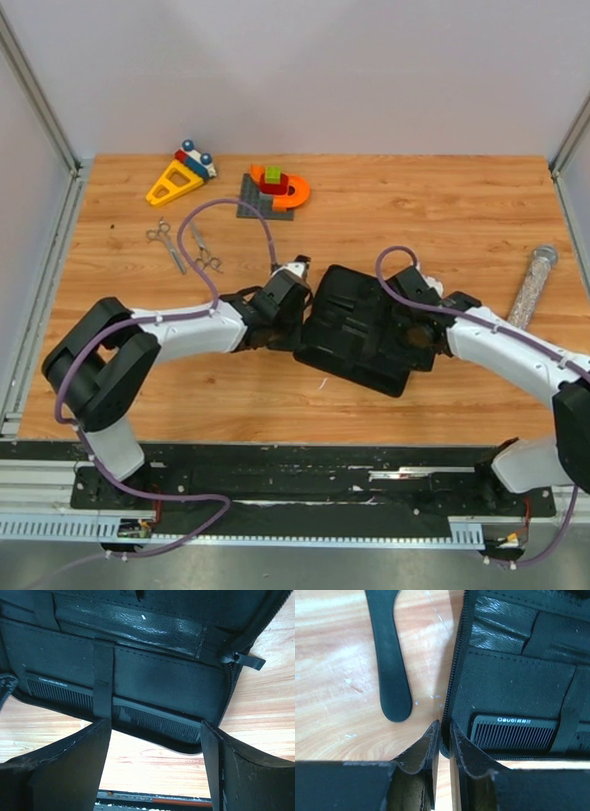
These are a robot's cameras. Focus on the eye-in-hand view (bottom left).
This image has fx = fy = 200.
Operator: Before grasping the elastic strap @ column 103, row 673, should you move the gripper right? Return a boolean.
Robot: False
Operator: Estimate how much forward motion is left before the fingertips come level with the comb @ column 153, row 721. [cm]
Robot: The comb @ column 153, row 721: 2.1 centimeters.
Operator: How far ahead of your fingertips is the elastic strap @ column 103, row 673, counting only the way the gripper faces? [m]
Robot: Approx. 0.044 meters.
